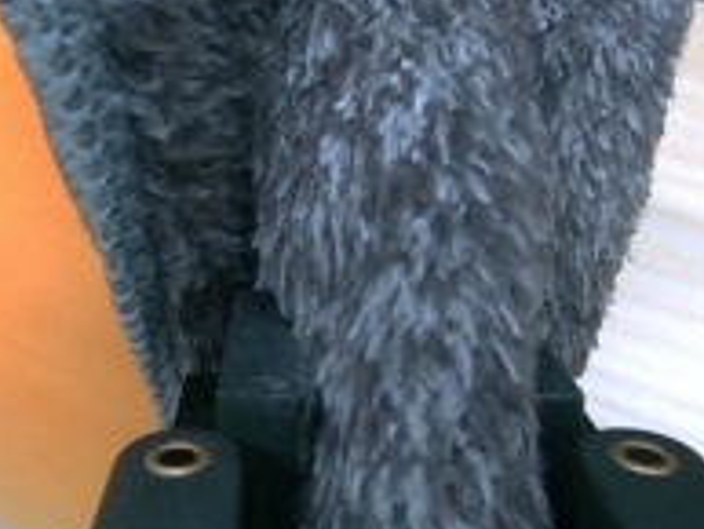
The distance of the surface at (x=348, y=468) from the surface at (x=198, y=9) is about 50 mm.
The surface at (x=348, y=468) has a depth from the camera of 71 mm.
From the lens, the surface at (x=304, y=377) is about 78 mm away.
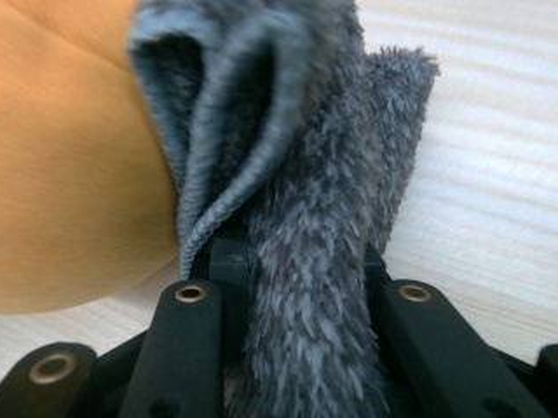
The distance of the surface at (x=513, y=199) from the surface at (x=387, y=91) is about 63 mm.
The surface at (x=469, y=220) has a depth from the camera of 137 mm.
From the lens, the surface at (x=316, y=377) is about 64 mm away.
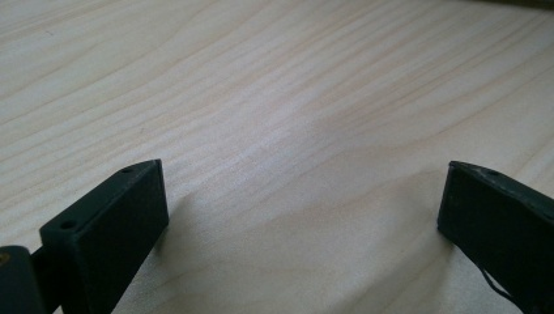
The distance of the surface at (x=55, y=38) from the surface at (x=387, y=104) is about 161 mm.
The surface at (x=55, y=38) has a depth from the camera of 140 mm.
From the lens, the surface at (x=170, y=207) is about 101 mm away.
